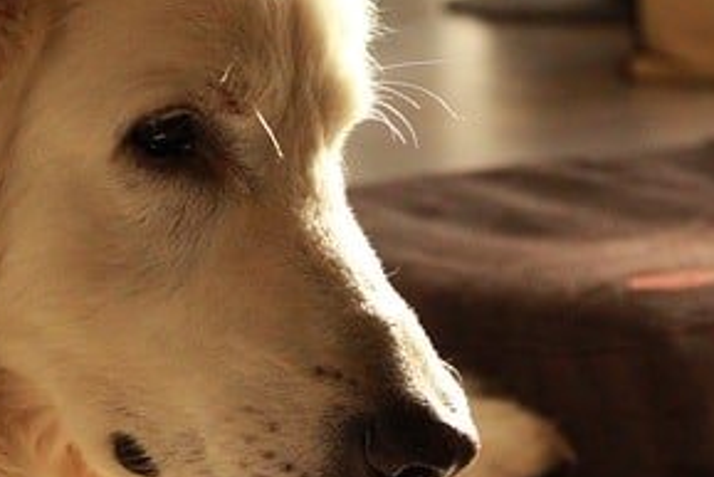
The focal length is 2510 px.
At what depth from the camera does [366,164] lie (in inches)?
169

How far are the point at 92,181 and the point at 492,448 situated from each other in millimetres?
972

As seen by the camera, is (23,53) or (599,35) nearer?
(23,53)

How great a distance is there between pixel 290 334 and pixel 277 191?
0.36 feet

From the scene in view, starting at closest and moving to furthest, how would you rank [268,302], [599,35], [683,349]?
[268,302], [683,349], [599,35]

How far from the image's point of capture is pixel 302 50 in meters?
1.69

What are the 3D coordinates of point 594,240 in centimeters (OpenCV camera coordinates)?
(28, 0, 301)

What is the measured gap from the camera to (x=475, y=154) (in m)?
4.26

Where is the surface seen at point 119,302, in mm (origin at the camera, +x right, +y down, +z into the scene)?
(-155, 42, 1644)

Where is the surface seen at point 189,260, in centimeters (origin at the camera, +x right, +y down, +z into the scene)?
(-11, 1, 165)

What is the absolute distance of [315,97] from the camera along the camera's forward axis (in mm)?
1703

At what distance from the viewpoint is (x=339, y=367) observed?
5.31 ft

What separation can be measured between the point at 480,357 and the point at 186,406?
1.08 meters

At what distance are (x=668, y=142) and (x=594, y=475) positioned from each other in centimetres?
169

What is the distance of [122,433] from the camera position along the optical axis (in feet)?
5.47

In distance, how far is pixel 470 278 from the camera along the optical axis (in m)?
2.78

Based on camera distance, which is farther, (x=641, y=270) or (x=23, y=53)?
(x=641, y=270)

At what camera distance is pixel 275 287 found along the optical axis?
164 cm

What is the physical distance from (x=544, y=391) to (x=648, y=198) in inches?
30.3

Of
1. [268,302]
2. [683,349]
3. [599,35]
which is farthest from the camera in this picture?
[599,35]

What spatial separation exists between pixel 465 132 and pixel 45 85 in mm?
2869

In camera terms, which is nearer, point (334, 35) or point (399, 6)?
point (334, 35)

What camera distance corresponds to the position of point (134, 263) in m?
1.65
